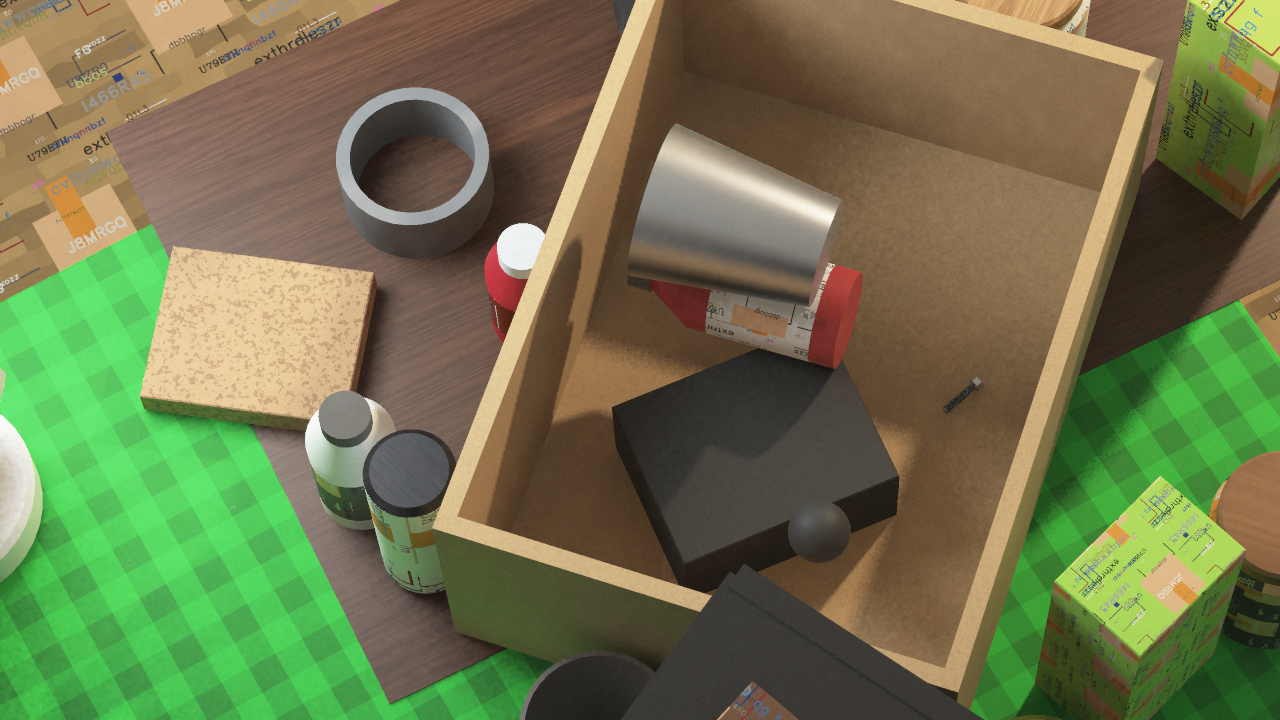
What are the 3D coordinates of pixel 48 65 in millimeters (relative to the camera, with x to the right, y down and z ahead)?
(-480, -239, 3214)

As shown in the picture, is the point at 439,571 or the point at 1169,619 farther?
the point at 439,571

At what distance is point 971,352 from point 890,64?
18.0 cm

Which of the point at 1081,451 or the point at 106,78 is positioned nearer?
the point at 1081,451

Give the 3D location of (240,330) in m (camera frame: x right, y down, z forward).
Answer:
(-0.240, -0.018, 2.375)

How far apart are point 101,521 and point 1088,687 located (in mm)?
593

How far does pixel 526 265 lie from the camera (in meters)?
2.300

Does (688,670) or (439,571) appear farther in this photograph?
(439,571)

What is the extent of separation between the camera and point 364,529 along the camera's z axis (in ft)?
7.692

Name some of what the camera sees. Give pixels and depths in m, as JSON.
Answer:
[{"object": "cup", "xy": [731, 224], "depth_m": 2.200}]

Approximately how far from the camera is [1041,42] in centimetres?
226.9

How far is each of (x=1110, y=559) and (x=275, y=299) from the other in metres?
0.551

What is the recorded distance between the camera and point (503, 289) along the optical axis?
7.614 feet

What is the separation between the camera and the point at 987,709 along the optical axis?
7.515 feet

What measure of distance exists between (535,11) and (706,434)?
33.8 centimetres

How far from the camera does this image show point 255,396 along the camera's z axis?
2358 millimetres

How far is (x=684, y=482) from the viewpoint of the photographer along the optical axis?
2.280 meters

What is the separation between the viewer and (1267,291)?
3.103 metres
